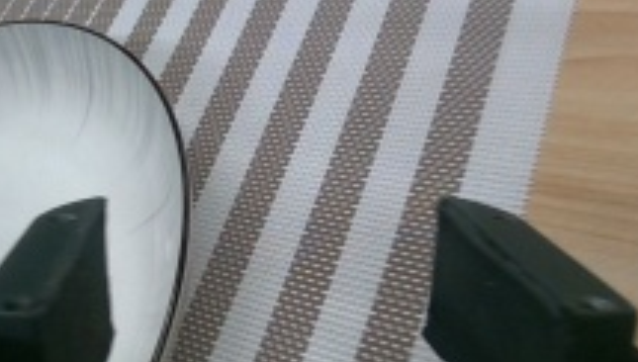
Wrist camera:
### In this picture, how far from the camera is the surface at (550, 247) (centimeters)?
8.8 cm

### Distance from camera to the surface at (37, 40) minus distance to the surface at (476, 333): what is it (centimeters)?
10.2 cm

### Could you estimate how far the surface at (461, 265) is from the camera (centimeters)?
9.4 cm

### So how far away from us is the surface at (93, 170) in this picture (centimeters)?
19.2 cm

